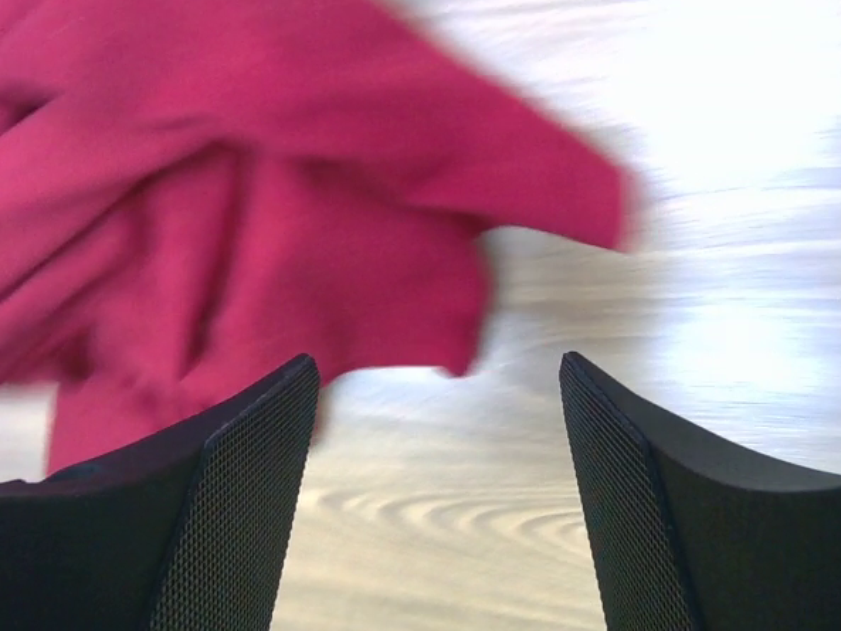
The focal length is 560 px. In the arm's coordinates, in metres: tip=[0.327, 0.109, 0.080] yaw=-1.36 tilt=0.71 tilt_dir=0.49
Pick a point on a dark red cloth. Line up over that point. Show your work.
Dark red cloth: at (253, 177)
Spot straight below the gripper: (479, 316)
Gap right in the picture ≈ -0.088 m
Gap up in the picture ≈ 0.051 m
Picture right, in the arm's axes = (cos(yaw), sin(yaw)) = (cos(-1.36), sin(-1.36)) = (0.209, -0.978)
Picture up, in the arm's axes = (-sin(yaw), cos(yaw)) = (0.978, 0.209)
Move = gap right · picture right + gap up · picture up = -0.088 · (0.209, -0.978) + 0.051 · (0.978, 0.209) = (0.031, 0.097) m
Target = tip + move = (0.327, 0.109) + (0.031, 0.097) = (0.358, 0.206) m
Distance to move = √(0.031² + 0.097²) = 0.102 m
Lined up before the move (within 0.02 m)? 0.102 ≥ 0.02, so no
